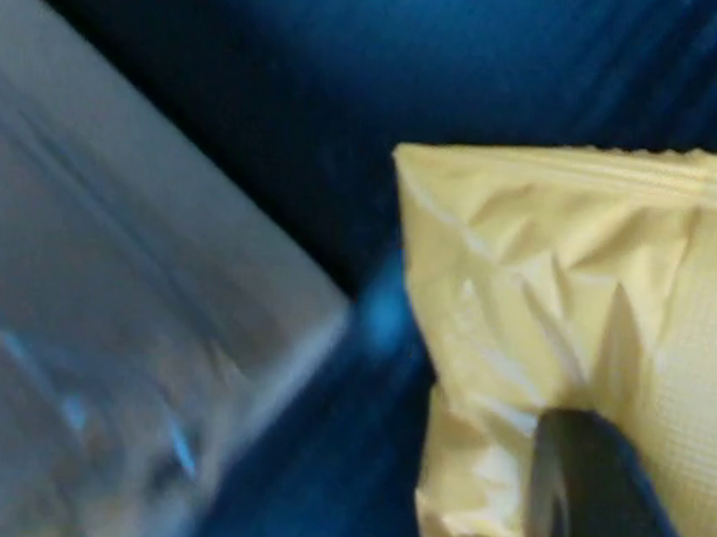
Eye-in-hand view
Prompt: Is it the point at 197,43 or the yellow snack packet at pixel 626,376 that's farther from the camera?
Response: the point at 197,43

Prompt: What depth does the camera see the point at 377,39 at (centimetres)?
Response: approx. 13.4 cm

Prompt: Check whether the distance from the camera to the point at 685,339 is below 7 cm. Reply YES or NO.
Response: NO

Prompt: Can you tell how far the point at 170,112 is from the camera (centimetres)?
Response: approx. 14.7 cm

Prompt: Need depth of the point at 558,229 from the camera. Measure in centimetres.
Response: approx. 11.8 cm

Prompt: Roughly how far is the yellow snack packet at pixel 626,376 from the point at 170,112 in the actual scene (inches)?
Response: approx. 2.9 in

